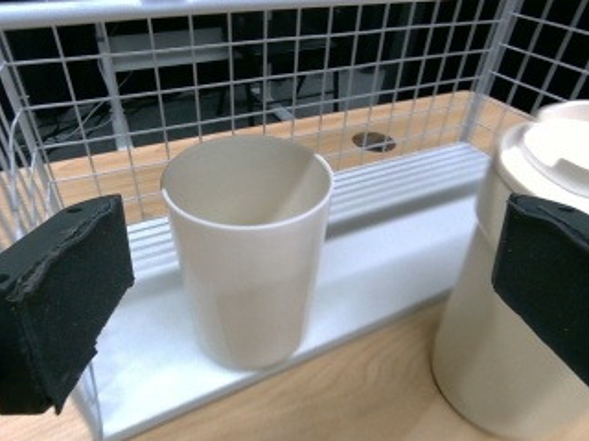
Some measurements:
Please tell me the depth of the cup @ (247, 184) as seen from the camera.
20.5 cm.
the cup @ (247, 184) broader than 10 cm
Nope.
